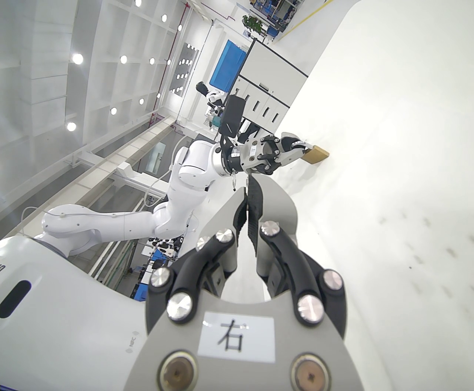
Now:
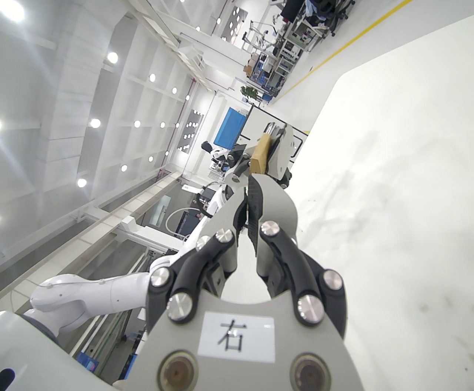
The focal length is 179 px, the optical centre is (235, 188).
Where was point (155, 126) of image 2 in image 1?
[144, 62]
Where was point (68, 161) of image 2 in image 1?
[54, 103]
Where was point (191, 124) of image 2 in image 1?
[184, 61]
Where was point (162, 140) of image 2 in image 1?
[152, 79]
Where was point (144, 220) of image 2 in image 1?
[140, 166]
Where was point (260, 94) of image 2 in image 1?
[265, 28]
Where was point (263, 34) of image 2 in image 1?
out of view
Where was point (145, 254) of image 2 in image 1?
[144, 199]
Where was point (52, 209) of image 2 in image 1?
[44, 154]
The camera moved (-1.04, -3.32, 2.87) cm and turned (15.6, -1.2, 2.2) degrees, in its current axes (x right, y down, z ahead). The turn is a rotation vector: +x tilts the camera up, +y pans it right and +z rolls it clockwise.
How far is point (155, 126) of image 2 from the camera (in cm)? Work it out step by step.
In image 1: (144, 62)
Lens distortion: too large to triangulate
Estimated depth: about 551.1 cm
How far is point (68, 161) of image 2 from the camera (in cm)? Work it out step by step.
In image 1: (54, 103)
Lens distortion: too large to triangulate
Estimated depth: about 341.8 cm
